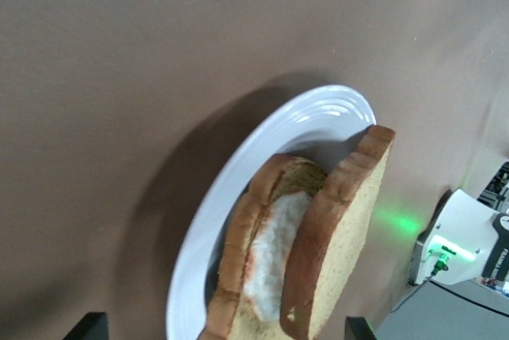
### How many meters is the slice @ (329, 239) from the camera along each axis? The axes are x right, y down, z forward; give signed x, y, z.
0.042, 0.029, 0.216

